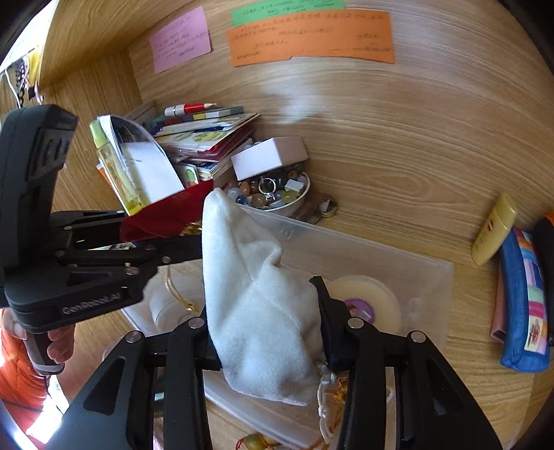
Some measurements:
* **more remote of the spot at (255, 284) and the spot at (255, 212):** the spot at (255, 212)
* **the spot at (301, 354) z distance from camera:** 6.7 centimetres
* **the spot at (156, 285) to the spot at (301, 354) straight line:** 16.2 centimetres
